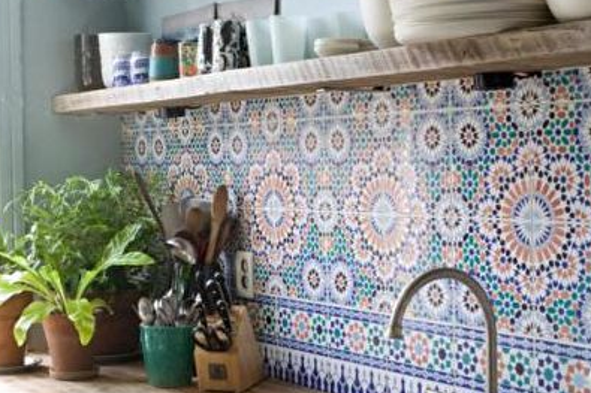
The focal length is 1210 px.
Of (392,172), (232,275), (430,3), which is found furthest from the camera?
(232,275)

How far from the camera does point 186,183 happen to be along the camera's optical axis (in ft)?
10.9

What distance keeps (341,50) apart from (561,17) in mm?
581

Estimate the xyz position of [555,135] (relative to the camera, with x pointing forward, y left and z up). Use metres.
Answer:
(2.24, -0.48, 0.11)

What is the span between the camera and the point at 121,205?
128 inches

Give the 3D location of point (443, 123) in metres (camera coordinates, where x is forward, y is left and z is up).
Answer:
(2.48, -0.30, 0.15)

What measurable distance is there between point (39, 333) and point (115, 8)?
1014 millimetres

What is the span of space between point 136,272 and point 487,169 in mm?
1208

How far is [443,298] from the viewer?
2507 mm

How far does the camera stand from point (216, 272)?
303 cm

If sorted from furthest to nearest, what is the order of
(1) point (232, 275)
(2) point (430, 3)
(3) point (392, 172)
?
1. (1) point (232, 275)
2. (3) point (392, 172)
3. (2) point (430, 3)

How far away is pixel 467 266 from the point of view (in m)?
2.44

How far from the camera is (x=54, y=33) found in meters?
3.53

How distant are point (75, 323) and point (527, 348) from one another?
1.15 metres

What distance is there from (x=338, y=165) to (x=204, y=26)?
480mm

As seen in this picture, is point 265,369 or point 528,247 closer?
point 528,247

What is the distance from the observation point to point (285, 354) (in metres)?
2.99

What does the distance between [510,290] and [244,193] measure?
95 centimetres

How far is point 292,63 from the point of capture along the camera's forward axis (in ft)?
7.99

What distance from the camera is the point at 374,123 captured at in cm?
266

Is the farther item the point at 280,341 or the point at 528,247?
the point at 280,341

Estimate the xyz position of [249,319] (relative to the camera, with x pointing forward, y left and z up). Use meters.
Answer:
(2.93, 0.11, -0.30)
